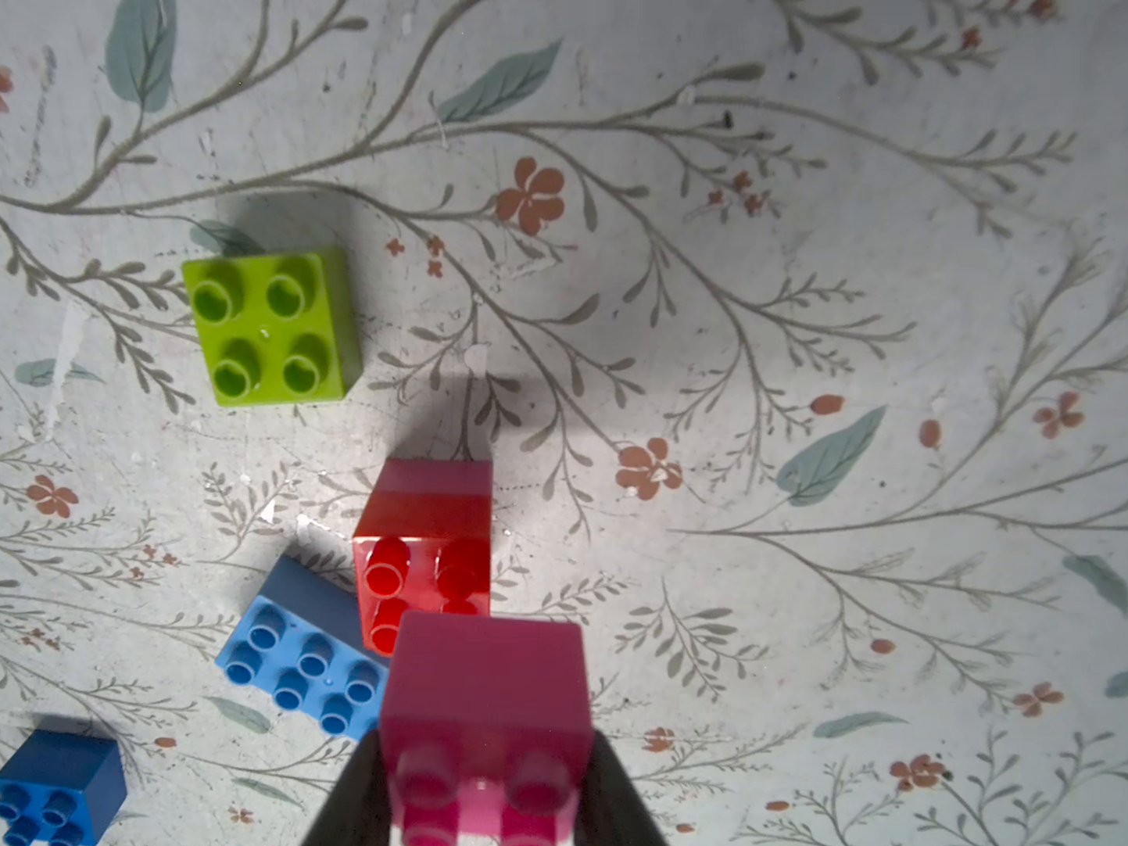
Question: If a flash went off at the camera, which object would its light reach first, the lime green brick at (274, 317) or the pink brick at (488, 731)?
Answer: the pink brick

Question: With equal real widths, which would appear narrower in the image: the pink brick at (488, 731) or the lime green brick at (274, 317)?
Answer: the lime green brick

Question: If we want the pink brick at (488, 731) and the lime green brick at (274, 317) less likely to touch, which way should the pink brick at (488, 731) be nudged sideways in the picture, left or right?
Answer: right

